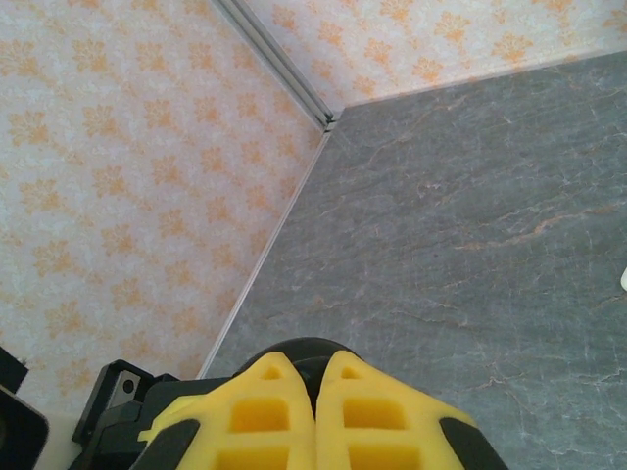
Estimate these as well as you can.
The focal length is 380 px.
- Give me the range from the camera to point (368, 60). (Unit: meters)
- 0.719 meters
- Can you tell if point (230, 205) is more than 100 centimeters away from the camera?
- no
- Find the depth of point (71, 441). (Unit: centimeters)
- 15.5 centimeters
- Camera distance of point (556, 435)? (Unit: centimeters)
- 33.2 centimeters
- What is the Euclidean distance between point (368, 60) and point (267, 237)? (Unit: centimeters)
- 41.1 centimeters
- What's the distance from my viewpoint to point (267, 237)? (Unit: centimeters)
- 83.7 centimeters
